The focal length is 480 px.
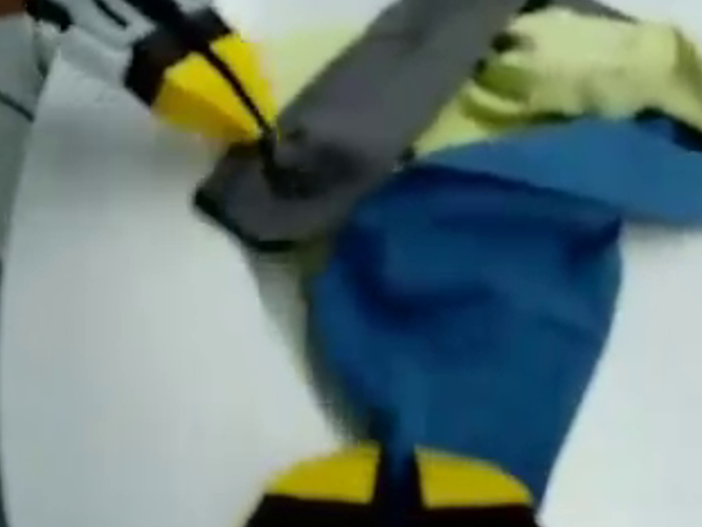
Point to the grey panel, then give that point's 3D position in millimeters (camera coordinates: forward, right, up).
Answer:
(367,109), at (208, 7, 70)

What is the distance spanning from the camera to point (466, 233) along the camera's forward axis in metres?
0.152

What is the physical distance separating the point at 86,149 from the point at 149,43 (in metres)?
0.097

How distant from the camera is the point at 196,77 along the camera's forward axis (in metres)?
0.176

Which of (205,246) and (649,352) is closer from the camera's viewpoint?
(649,352)

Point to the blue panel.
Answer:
[480, 289]

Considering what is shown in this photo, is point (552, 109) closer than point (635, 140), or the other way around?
point (635, 140)

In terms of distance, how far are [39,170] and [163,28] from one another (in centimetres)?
11.9

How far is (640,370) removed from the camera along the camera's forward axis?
0.135 m

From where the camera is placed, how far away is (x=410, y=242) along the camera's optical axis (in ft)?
0.488

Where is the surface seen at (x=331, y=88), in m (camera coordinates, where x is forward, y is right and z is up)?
(0.229, -0.011, 0.088)

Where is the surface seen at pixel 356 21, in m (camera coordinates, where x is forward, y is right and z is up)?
(0.307, 0.002, 0.173)

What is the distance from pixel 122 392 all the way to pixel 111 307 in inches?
1.48

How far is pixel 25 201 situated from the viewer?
21.0 cm

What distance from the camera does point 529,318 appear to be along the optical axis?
14.3cm

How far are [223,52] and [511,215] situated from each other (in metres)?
0.140

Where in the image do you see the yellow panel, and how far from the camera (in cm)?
[615, 75], 18.2 cm

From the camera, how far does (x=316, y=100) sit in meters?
0.223

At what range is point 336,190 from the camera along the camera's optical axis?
0.580 ft

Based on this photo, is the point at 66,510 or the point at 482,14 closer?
the point at 66,510
